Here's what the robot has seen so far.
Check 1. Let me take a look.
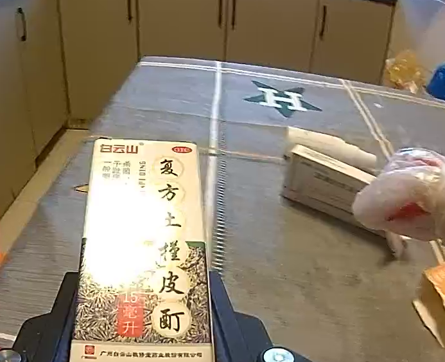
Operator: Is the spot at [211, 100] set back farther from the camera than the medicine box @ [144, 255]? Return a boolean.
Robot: True
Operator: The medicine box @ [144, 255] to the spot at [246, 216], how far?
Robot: 221 millimetres.
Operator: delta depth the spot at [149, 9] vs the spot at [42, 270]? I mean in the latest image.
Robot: 1248 millimetres.
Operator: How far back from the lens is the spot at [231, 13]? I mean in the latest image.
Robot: 1487 millimetres.
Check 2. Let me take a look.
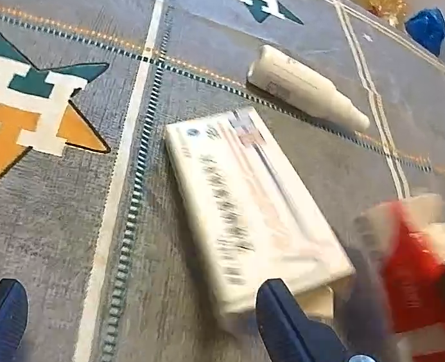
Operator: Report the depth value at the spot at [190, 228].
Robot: 190 millimetres.
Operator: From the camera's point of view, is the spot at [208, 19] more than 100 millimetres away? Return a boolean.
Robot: True
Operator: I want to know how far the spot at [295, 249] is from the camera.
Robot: 154 millimetres.
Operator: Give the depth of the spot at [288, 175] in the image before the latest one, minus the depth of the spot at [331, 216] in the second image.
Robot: 89 millimetres.
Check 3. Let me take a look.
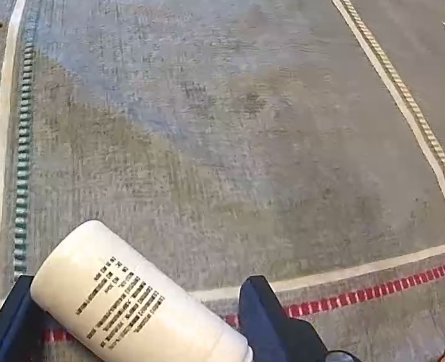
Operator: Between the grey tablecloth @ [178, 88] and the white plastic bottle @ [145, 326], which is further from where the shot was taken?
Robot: The grey tablecloth.
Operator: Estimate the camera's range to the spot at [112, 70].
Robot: 173 millimetres.
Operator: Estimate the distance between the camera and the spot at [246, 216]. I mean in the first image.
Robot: 317 millimetres.
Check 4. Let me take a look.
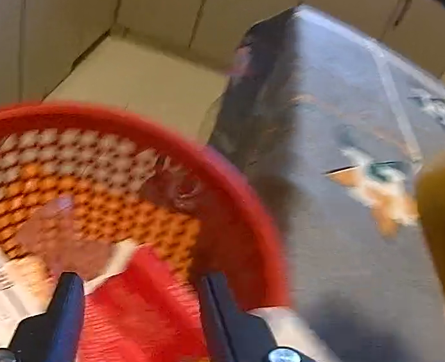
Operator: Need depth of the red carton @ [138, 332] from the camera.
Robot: 184 millimetres.
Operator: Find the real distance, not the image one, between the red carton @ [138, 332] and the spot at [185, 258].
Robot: 57 millimetres.
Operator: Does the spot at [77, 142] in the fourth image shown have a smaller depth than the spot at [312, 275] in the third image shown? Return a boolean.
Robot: False
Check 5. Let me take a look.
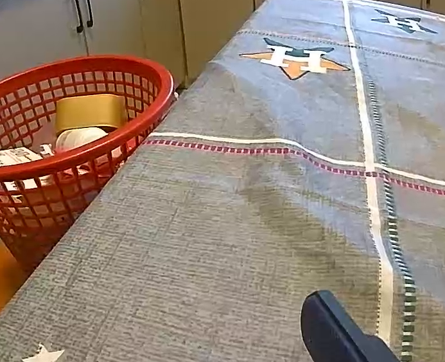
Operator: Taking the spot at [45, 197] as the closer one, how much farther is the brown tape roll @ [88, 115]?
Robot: 81 millimetres.
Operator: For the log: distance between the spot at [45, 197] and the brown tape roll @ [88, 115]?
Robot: 105 millimetres.
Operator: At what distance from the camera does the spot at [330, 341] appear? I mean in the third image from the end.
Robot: 129 millimetres.
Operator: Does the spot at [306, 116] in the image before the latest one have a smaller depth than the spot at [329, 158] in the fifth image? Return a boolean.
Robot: False
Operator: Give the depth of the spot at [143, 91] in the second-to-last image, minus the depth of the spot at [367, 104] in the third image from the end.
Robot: 1265 millimetres.
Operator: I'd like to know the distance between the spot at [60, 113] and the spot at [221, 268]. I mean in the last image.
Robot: 233 millimetres.
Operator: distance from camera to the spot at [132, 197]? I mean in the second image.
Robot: 184 millimetres.
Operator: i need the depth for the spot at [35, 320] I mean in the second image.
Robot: 135 millimetres.
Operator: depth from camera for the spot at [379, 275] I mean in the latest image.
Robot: 155 millimetres.
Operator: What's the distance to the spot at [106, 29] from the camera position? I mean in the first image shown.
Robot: 1532 millimetres.
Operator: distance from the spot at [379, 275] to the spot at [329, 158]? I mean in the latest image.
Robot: 93 millimetres.
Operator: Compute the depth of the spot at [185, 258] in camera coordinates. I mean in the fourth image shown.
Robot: 228 millimetres.
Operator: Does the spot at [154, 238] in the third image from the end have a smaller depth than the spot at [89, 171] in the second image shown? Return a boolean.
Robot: True
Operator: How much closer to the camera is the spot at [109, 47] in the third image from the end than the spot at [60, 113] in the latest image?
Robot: 143 millimetres.
